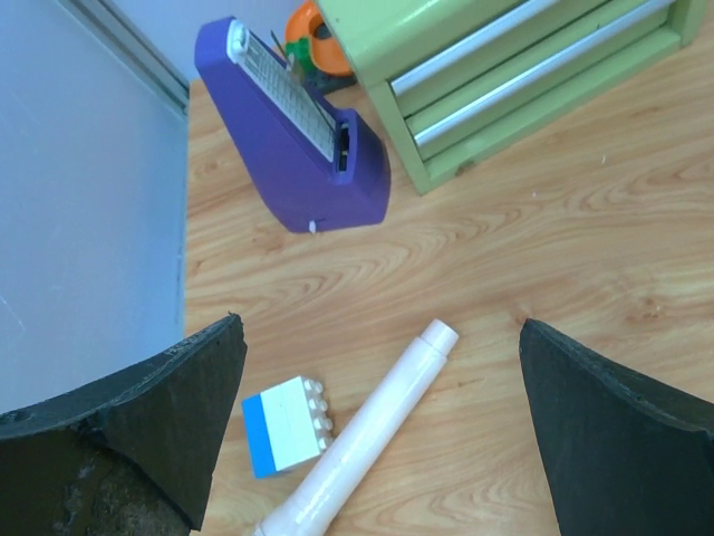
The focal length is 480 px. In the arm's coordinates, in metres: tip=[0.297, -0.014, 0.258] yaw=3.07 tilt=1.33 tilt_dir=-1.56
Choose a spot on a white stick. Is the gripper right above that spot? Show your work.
White stick: pixel (306, 513)
Spot straight below the gripper: (490, 425)
Gap right in the picture ~ -0.130 m
Gap up in the picture ~ -0.060 m
Picture right, in the arm's axes = (cos(yaw), sin(yaw)) = (cos(3.07), sin(3.07)) = (-0.997, 0.072)
Picture up, in the arm's axes = (-sin(yaw), cos(yaw)) = (-0.072, -0.997)
Move = gap right * picture right + gap up * picture up = -0.130 * (-0.997, 0.072) + (-0.060) * (-0.072, -0.997) = (0.134, 0.050) m
Goal = tip + move = (0.297, -0.014) + (0.134, 0.050) = (0.431, 0.036) m
Distance to move = sqrt(0.134**2 + 0.050**2) = 0.143 m
Lined up (within 0.02 m)? 0.143 >= 0.02, so no
